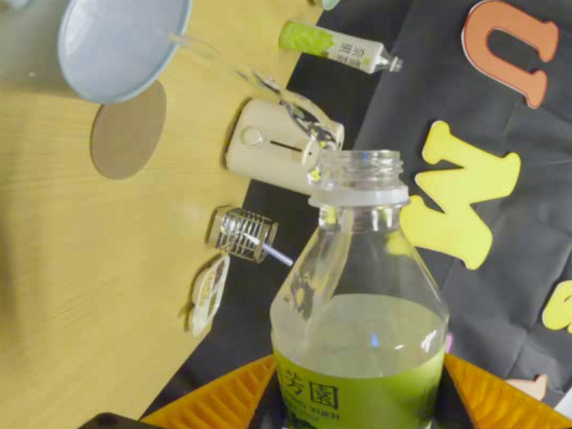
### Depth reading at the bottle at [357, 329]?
0.093 meters.

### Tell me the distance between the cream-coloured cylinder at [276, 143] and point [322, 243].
0.394 meters.

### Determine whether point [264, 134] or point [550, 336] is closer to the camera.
Point [264, 134].

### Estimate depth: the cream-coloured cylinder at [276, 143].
0.482 meters.

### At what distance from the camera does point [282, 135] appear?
0.474 meters.

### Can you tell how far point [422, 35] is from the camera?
0.667 meters.

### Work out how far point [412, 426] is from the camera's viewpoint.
0.093 meters.

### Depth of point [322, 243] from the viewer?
0.109 meters.

